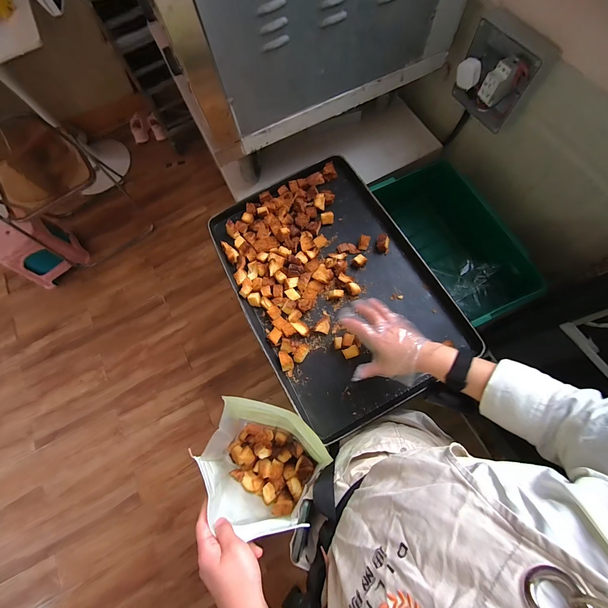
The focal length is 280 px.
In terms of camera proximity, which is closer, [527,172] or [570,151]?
[570,151]

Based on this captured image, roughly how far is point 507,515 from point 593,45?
0.73 metres

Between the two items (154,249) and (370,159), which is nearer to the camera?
(370,159)

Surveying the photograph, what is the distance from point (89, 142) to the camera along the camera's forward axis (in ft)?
5.47

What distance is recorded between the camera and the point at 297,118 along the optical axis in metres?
0.62

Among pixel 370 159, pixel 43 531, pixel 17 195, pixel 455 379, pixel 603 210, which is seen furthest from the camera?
pixel 17 195

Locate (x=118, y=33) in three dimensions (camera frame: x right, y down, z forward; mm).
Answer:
(-818, -1191, 1230)

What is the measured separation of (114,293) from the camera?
148.3cm

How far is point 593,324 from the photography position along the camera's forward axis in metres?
0.59

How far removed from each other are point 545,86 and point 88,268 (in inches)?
75.80

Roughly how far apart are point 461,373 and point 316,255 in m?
0.38

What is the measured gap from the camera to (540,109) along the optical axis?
1.925 ft

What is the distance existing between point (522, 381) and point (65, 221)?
2214 mm

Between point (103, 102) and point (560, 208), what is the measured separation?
84.93 inches

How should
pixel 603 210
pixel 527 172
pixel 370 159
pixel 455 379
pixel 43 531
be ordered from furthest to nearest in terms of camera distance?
pixel 43 531 > pixel 370 159 > pixel 527 172 > pixel 603 210 > pixel 455 379

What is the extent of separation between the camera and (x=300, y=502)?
417 mm

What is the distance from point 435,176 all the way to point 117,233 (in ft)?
5.22

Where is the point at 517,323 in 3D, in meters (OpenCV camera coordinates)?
(0.561, 0.050, 0.732)

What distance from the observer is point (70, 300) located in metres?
1.51

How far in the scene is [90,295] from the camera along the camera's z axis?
1483 millimetres

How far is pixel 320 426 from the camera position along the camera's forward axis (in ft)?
1.84

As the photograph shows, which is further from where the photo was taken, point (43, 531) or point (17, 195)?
point (17, 195)

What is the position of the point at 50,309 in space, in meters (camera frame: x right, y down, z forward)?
(-1.375, 0.032, 1.514)
